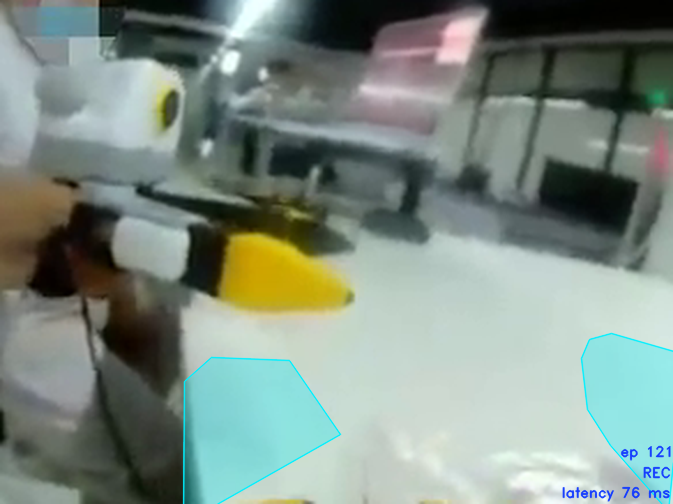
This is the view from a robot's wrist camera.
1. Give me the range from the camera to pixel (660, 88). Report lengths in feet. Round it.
10 feet
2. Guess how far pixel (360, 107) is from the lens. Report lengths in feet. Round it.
3 feet
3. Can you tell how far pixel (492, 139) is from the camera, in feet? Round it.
15 feet
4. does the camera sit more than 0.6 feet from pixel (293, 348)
Yes
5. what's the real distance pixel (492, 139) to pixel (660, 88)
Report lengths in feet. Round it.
6 feet
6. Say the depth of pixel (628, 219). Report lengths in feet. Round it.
9 feet
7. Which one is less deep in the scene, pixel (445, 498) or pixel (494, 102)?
Pixel (445, 498)
